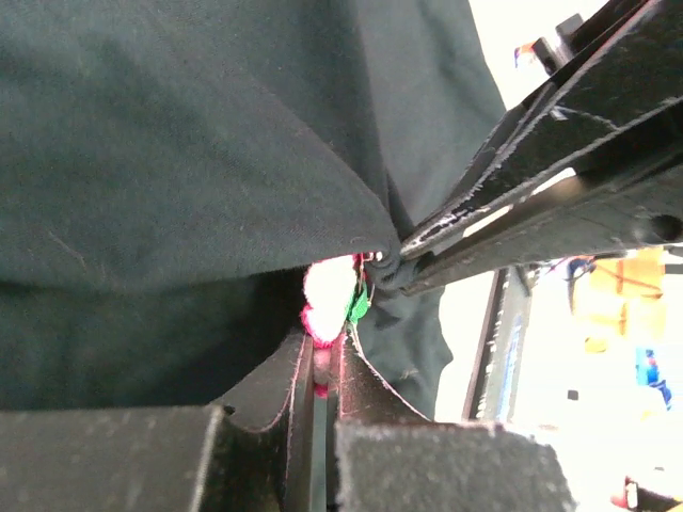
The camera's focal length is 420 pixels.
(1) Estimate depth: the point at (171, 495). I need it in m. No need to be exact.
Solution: about 0.03 m
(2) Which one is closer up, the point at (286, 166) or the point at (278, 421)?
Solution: the point at (278, 421)
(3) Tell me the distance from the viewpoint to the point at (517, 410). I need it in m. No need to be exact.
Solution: about 0.50 m
